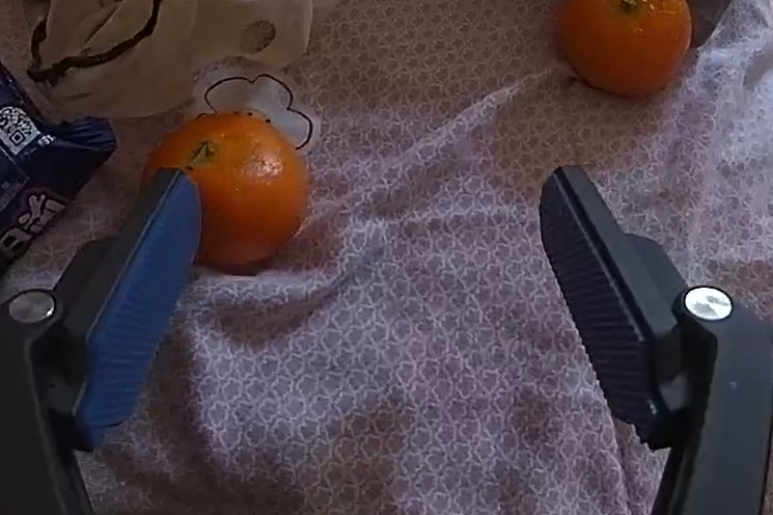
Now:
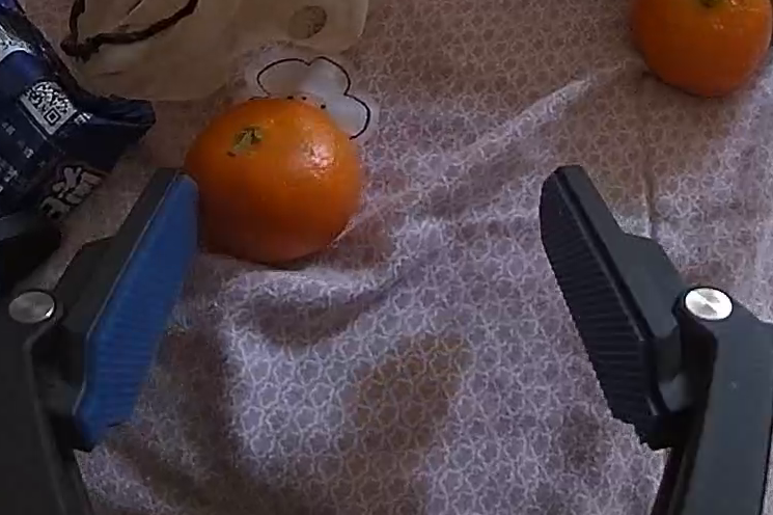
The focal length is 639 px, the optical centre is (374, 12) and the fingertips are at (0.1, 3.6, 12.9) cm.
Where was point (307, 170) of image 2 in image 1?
[259, 179]
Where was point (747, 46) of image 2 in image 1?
[667, 47]
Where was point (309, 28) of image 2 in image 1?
[259, 42]
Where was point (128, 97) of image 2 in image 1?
[91, 115]
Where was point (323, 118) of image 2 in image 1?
[270, 131]
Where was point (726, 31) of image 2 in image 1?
[646, 34]
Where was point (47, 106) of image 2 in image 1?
[12, 128]
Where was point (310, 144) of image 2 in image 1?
[261, 155]
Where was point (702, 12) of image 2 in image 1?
[623, 18]
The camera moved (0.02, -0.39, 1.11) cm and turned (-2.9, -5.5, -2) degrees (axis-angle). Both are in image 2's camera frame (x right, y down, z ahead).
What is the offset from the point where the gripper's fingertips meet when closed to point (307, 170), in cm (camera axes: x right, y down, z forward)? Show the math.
Same point in image 1: (259, 179)
Lens distortion: small
Without the rotation = (259, 179) rotated by (2.9, 5.5, 2) degrees = (317, 140)
Shift in y = 140 − 170 = -30 px
Pixels from centre = 140 − 12 = 128 px
Depth = (focal length × move down − pixels from centre × move ahead) ÷ shift = (639 × (-0.39) − 128 × 1.11) ÷ (-30) = (-249.21 − 142.08) ÷ (-30) = -391.29 ÷ (-30) = 13.0 cm
Right of the camera = (x − centre x) × depth ÷ focal length = (307 − 374) × 13.0 ÷ 639 = -1.4 cm
Down from the camera = (y − centre y) × depth ÷ focal length = (170 − 12) × 13.0 ÷ 639 = 3.2 cm
Offset = (right, down, depth) − fingertips = (-1.4, 3.2, 13.0) − (0.1, 3.6, 12.9) = (-1.5, -0.4, 0.1) cm
Between the fingers? yes
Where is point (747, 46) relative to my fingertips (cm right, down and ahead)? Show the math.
Same point in image 1: (667, 47)
Lens distortion: large, but it mostly cancels out here
Without the rotation = (667, 47) rotated by (2.9, 5.5, 2) degrees = (743, 27)
Shift in y = 27 − 46 = -19 px
Pixels from centre = 27 − 12 = 15 px
Depth = (focal length × move down − pixels from centre × move ahead) ÷ shift = (639 × (-0.39) − 15 × 1.11) ÷ (-19) = (-249.21 − 16.65) ÷ (-19) = -265.86 ÷ (-19) = 14.0 cm
Right of the camera ≈ 9.3 cm
Down from the camera ≈ 0.8 cm
Offset = (right, down, depth) − fingertips = (9.3, 0.8, 14.0) − (0.1, 3.6, 12.9) = (9.2, -2.8, 1.1) cm
Between the fingers? no
